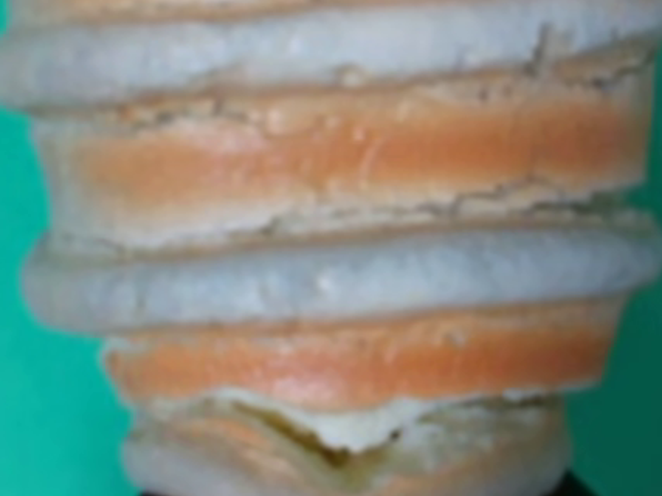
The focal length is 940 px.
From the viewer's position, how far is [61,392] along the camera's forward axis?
173mm

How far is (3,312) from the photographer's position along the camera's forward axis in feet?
0.555

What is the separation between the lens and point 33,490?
0.177 meters

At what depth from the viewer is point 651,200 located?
0.564 feet

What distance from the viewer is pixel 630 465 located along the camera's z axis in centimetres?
18.4

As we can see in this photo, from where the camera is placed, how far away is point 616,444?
0.599 feet

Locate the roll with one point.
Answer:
[326,230]

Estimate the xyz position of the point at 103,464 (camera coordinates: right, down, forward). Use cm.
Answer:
(-4.2, 4.0, 17.6)

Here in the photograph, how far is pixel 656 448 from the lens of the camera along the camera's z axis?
7.21 inches

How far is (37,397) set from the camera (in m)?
0.173
